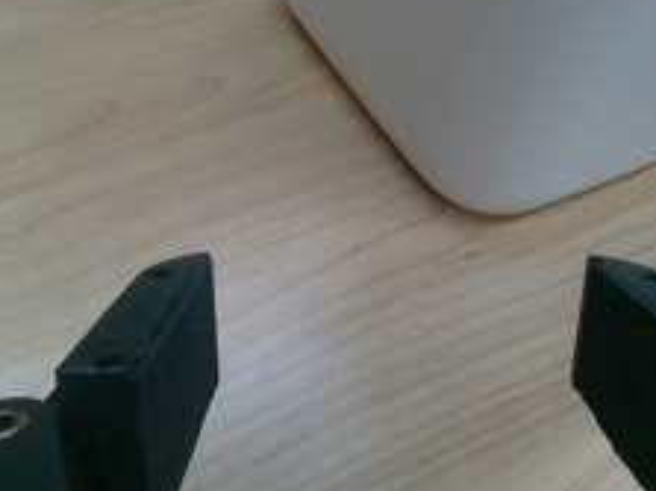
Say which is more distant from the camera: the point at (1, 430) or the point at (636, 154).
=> The point at (636, 154) sits farther back.
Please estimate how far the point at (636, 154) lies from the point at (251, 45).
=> Roughly 16.1 cm in a straight line.
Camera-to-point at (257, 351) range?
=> Roughly 19.4 cm.
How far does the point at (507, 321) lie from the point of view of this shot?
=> Depth: 21.2 cm.
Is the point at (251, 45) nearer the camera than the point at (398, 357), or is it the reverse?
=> the point at (398, 357)
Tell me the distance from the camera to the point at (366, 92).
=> Roughly 24.0 cm from the viewpoint.
